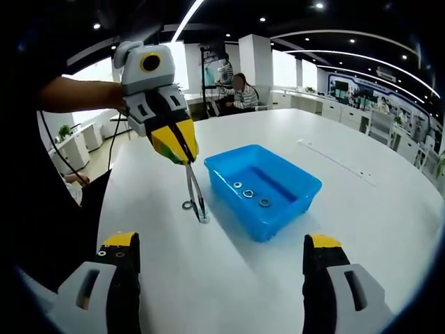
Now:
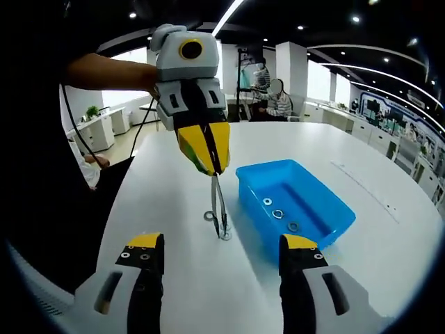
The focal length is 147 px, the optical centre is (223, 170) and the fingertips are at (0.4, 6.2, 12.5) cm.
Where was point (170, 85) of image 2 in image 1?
[136, 97]
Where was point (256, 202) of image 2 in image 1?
[227, 187]
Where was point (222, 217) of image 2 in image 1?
[200, 202]
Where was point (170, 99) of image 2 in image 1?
[139, 109]
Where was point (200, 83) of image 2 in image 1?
[161, 91]
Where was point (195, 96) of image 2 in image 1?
[159, 102]
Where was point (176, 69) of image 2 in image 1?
[140, 82]
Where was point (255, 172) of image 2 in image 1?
[222, 160]
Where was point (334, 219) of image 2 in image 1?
[301, 189]
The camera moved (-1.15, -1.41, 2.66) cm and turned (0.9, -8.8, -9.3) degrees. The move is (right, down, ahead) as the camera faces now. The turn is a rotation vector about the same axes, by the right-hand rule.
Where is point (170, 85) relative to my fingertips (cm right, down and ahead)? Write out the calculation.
Match in image 1: (136, 97)
Lens distortion: too large to triangulate
Estimated depth ≈ 14.4 cm
Right of the camera ≈ -6.2 cm
Down from the camera ≈ -10.0 cm
From the fingertips = (right, down, depth) − fingertips = (-6.2, -10.0, 14.4) − (0.4, 6.2, 12.5) = (-6.6, -16.2, 1.9) cm
Between the fingers? no
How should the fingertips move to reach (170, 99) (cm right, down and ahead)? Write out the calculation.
Match in image 1: (139, 109)
Lens distortion: too large to triangulate
Estimated depth ≈ 13.9 cm
Right of the camera ≈ -5.7 cm
Down from the camera ≈ -7.7 cm
From the fingertips = (right, down, depth) − fingertips = (-5.7, -7.7, 13.9) − (0.4, 6.2, 12.5) = (-6.1, -13.9, 1.4) cm
Between the fingers? no
